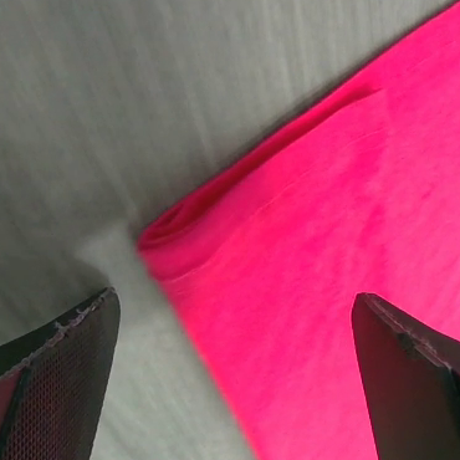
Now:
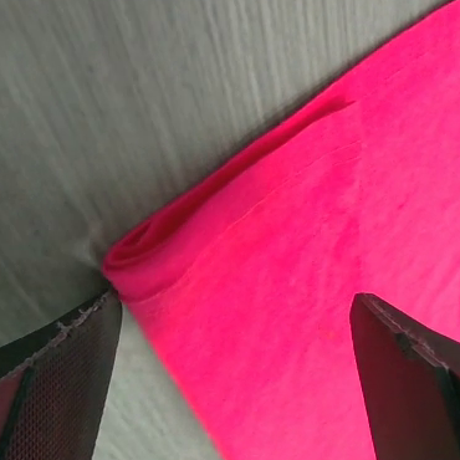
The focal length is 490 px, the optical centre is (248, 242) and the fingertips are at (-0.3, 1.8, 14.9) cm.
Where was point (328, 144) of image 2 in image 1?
[355, 131]
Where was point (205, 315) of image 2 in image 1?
[234, 296]
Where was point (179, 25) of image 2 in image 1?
[214, 12]
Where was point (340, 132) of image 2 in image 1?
[366, 119]
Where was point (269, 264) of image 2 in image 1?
[296, 248]
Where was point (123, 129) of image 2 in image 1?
[159, 113]
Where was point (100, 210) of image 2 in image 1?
[136, 191]
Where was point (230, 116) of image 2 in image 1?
[261, 101]
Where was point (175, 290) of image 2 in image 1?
[205, 270]
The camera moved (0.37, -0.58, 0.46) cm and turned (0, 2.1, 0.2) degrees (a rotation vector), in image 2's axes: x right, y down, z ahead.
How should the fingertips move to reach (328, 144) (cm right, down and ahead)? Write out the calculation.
In image 1: (355, 131)
Lens distortion: small
With the camera's turn undone = (355, 131) rotated by (0, -2.1, -0.2) degrees = (336, 131)
Shift in y = 131 − 144 = -13 px
Pixels from centre = 131 − 242 = -111 px
Depth = (focal length × move down − pixels from centre × move ahead) ÷ shift = (490 × (-0.58) − (-111) × 0.46) ÷ (-13) = (-284.2 − (-51.06)) ÷ (-13) = -233.14 ÷ (-13) = 17.9 cm
Right of the camera = (x − centre x) × depth ÷ focal length = (328 − 248) × 17.9 ÷ 490 = 2.9 cm
Down from the camera = (y − centre y) × depth ÷ focal length = (144 − 242) × 17.9 ÷ 490 = -3.6 cm
Offset = (right, down, depth) − fingertips = (2.9, -3.6, 17.9) − (-0.3, 1.8, 14.9) = (3.2, -5.4, 3.0) cm
Between the fingers? no
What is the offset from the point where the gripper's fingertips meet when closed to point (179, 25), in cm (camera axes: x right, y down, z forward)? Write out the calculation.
In image 1: (214, 12)
Lens distortion: small
With the camera's turn undone = (214, 12) rotated by (0, -2.1, -0.2) degrees = (195, 11)
Shift in x = 195 − 179 = 16 px
Pixels from centre = 195 − 248 = -53 px
Depth = (focal length × move right − pixels from centre × move ahead) ÷ shift = (490 × 0.37 − (-53) × 0.46) ÷ 16 = (181.3 − (-24.38)) ÷ 16 = 205.68 ÷ 16 = 12.9 cm
Right of the camera = (x − centre x) × depth ÷ focal length = (179 − 248) × 12.9 ÷ 490 = -1.8 cm
Down from the camera = (y − centre y) × depth ÷ focal length = (25 − 242) × 12.9 ÷ 490 = -5.7 cm
Offset = (right, down, depth) − fingertips = (-1.8, -5.7, 12.9) − (-0.3, 1.8, 14.9) = (-1.5, -7.5, -2.0) cm
Between the fingers? no
